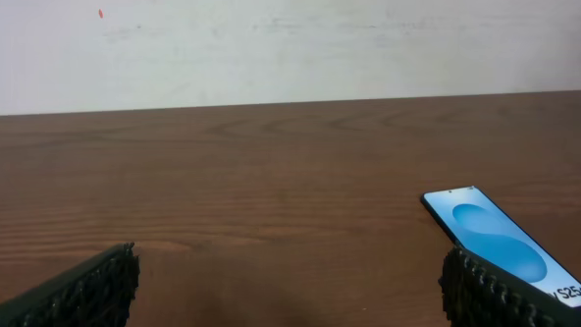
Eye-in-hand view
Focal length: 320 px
- lateral correction for the phone at pixel <472, 219>: Right by 19cm
- measured depth of the phone at pixel <472, 219>: 34cm
